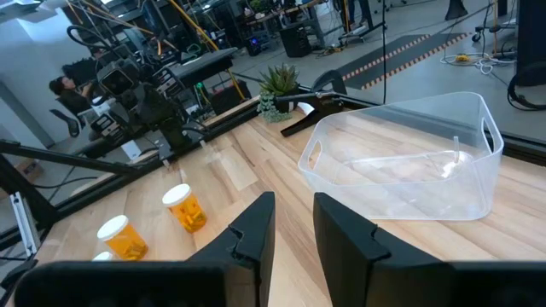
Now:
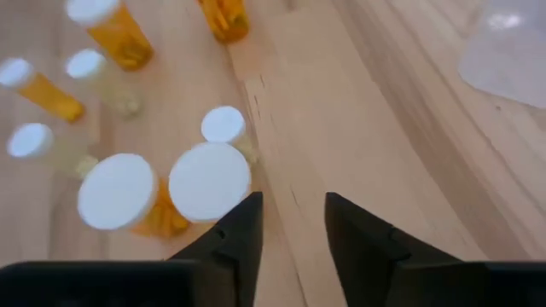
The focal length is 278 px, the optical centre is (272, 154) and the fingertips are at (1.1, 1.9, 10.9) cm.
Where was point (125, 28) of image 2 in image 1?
[130, 237]
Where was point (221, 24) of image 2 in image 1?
[188, 221]
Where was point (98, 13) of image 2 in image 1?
[113, 231]
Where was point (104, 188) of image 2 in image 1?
out of view
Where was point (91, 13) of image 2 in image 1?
[109, 232]
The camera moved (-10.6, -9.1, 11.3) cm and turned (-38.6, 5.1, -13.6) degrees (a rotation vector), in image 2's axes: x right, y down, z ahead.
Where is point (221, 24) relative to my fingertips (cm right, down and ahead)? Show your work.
Match in image 1: (188, 221)
Lens distortion: small
Without the rotation = (188, 221) rotated by (38.6, -5.1, 13.6) degrees = (159, -5)
Shift in x = 159 - 221 = -62 px
Pixels from centre = 159 - 272 = -113 px
Depth = (focal length · move right - pixels from centre · move ahead) / shift = (278 · (-10.6) - (-113) · 11.3) / (-62) = (-2946.8 - (-1276.9)) / (-62) = -1669.9 / (-62) = 26.9 cm
Right of the camera ≈ -5.0 cm
Down from the camera ≈ -12.8 cm
From the fingertips = (right, down, depth) - fingertips = (-5.0, -12.8, 26.9) - (1.1, 1.9, 10.9) = (-6.1, -14.7, 16.0) cm
Between the fingers? no
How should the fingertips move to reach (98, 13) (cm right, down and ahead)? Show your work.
Match in image 1: (113, 231)
Lens distortion: small
Without the rotation = (113, 231) rotated by (38.6, -5.1, 13.6) degrees = (68, -17)
Shift in x = 68 - 98 = -30 px
Pixels from centre = 68 - 272 = -204 px
Depth = (focal length · move right - pixels from centre · move ahead) / shift = (278 · (-10.6) - (-204) · 11.3) / (-30) = (-2946.8 - (-2305.2)) / (-30) = -641.6 / (-30) = 21.4 cm
Right of the camera ≈ -13.7 cm
Down from the camera ≈ -11.1 cm
From the fingertips = (right, down, depth) - fingertips = (-13.7, -11.1, 21.4) - (1.1, 1.9, 10.9) = (-14.8, -13.0, 10.5) cm
Between the fingers? no
